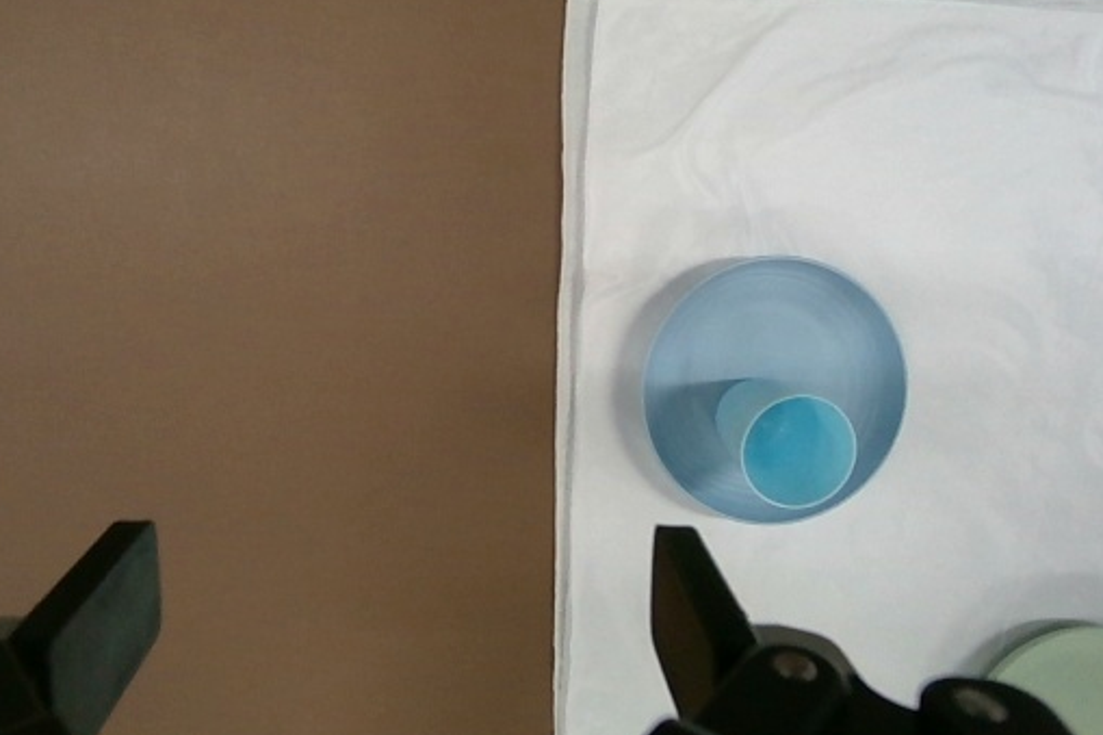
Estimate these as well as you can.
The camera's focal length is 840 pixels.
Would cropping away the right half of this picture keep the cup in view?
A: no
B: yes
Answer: A
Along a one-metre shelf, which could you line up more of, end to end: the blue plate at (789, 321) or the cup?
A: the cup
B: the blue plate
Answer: A
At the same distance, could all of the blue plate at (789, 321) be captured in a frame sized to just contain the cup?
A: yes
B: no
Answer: B
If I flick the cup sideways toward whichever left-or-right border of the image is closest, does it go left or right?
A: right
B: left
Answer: A
